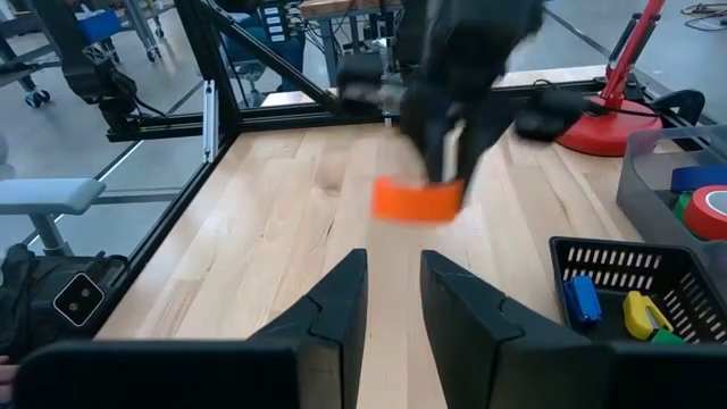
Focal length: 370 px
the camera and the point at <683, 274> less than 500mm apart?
Yes
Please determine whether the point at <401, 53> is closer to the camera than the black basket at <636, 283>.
Yes
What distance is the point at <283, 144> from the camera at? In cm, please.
66.2cm
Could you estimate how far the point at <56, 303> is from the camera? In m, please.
0.354m
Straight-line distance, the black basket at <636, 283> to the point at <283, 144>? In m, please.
0.541m
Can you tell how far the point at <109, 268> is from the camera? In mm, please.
432mm
